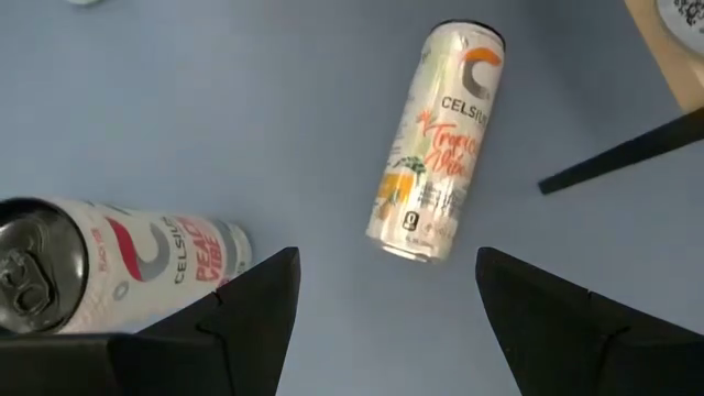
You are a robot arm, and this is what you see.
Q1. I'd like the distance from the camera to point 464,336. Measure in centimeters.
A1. 28.6 centimeters

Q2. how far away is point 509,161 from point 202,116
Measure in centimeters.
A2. 28.2 centimeters

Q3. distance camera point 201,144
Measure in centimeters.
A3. 33.1 centimeters

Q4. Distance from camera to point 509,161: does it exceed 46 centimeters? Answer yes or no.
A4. no

